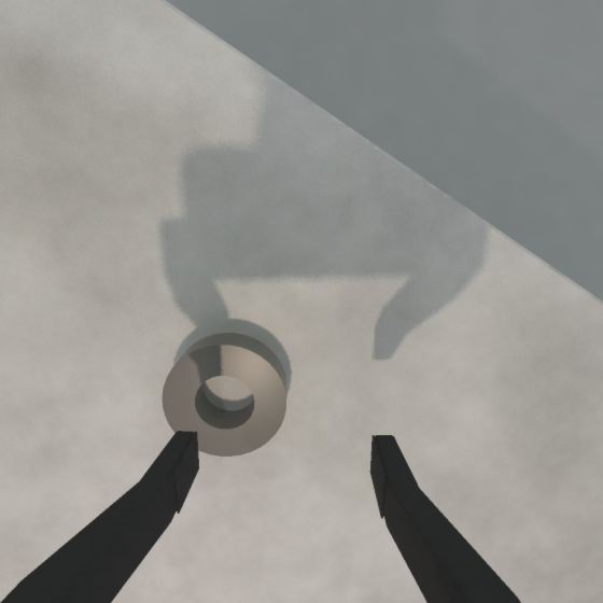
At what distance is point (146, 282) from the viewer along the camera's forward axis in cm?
19.7

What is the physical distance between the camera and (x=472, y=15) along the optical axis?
32.01 inches

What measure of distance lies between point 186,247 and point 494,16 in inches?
39.44

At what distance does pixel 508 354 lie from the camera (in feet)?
0.701

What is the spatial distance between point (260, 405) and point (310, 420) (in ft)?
0.133

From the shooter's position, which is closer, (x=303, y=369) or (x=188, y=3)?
(x=303, y=369)

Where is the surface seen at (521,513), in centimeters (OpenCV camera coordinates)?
(14.7, 14.1, 24.2)

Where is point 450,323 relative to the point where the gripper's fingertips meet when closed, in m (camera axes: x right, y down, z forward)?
(0.093, -0.052, 0.052)

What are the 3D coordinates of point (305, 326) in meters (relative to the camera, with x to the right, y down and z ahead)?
(0.002, 0.014, 0.206)

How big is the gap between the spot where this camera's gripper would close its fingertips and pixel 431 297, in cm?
11.5

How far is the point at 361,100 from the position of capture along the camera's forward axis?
849 mm

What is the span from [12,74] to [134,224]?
0.085 metres

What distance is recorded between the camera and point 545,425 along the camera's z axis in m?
0.226

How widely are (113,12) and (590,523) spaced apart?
40.7 centimetres

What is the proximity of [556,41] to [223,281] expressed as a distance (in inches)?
41.86

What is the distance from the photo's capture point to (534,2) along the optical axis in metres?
0.810

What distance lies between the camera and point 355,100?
2.785 feet

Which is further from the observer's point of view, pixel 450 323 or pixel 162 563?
pixel 162 563

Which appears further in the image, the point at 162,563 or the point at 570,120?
the point at 570,120

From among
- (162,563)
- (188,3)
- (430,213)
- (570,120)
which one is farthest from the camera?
(570,120)

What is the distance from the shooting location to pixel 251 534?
24.0 centimetres

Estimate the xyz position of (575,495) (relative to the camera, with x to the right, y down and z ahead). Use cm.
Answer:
(18.1, 12.8, 24.0)

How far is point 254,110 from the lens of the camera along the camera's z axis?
178 mm

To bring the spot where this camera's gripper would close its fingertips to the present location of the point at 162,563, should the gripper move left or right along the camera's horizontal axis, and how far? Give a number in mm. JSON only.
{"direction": "left", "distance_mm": 86}

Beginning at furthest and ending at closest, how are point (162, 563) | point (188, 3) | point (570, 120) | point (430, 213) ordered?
1. point (570, 120)
2. point (188, 3)
3. point (162, 563)
4. point (430, 213)

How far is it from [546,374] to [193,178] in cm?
23.0
